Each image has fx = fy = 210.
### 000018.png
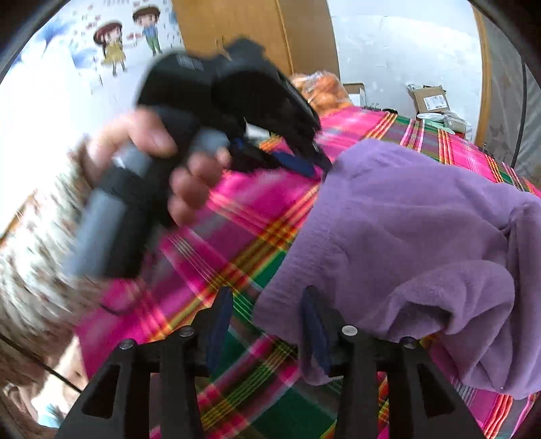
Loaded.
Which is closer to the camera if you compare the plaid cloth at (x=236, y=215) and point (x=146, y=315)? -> point (x=146, y=315)
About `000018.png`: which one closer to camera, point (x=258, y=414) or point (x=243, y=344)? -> point (x=258, y=414)
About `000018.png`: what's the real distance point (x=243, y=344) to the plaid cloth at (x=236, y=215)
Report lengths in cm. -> about 13.3 cm
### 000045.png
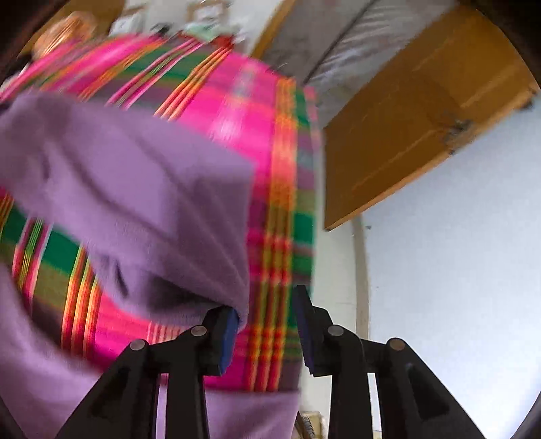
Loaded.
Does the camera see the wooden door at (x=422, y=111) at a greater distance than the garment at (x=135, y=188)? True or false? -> true
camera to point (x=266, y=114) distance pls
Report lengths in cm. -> about 27.6 cm
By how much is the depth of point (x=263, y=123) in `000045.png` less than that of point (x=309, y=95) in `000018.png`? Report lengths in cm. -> 35.1 cm
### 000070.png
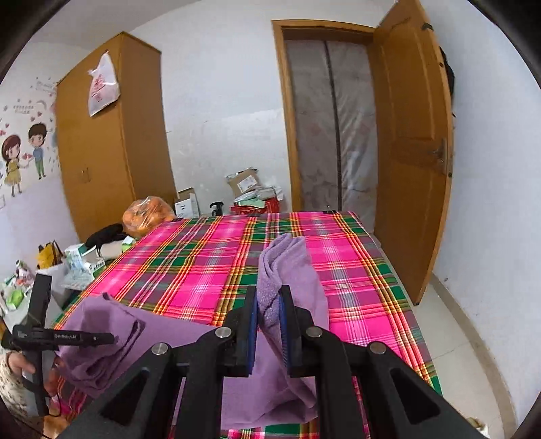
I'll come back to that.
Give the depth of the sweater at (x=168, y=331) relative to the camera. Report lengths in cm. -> about 27.6 cm
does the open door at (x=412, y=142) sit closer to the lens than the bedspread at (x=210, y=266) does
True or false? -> false
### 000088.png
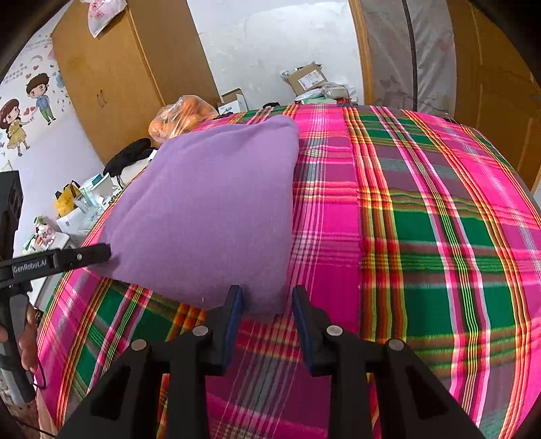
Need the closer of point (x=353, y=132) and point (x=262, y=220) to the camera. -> point (x=262, y=220)
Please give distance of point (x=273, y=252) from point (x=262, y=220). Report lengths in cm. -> about 2.8 cm
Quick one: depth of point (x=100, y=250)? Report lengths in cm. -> about 15.5 cm
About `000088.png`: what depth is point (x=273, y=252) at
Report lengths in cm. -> about 13.3 cm
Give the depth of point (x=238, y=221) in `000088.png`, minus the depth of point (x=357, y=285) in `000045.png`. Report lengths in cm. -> -102.3 cm
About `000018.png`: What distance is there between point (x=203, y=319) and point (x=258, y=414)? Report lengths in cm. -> about 7.5 cm
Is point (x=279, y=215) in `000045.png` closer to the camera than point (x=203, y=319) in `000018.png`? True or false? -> false
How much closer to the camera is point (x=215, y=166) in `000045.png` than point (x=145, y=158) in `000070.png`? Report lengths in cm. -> 96.0 cm
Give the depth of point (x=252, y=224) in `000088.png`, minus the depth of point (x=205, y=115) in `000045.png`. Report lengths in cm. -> -7.6 cm
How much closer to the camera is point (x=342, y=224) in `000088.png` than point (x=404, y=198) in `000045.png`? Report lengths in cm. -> 83.6 cm
